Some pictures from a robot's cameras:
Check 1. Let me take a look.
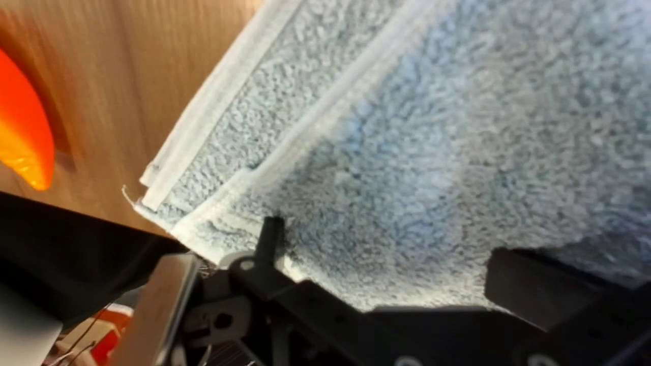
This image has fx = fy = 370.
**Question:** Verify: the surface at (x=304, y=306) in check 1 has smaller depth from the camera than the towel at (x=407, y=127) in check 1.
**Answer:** Yes.

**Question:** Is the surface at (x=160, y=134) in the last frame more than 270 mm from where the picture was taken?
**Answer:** No.

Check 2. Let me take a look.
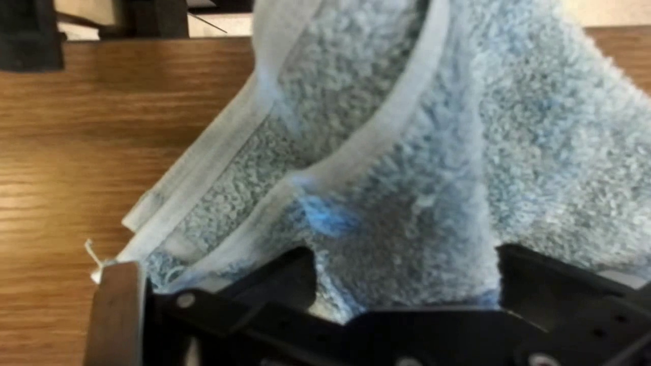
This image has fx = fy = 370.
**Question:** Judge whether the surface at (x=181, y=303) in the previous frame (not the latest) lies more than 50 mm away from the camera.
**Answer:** Yes.

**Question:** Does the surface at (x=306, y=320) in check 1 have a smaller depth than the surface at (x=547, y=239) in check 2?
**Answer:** Yes.

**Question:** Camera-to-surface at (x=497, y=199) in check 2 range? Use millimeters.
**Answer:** 127 mm.

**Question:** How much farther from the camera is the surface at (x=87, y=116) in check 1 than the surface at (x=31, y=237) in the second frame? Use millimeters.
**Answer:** 27 mm.

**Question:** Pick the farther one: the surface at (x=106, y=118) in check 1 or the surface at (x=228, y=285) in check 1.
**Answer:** The surface at (x=106, y=118) in check 1.

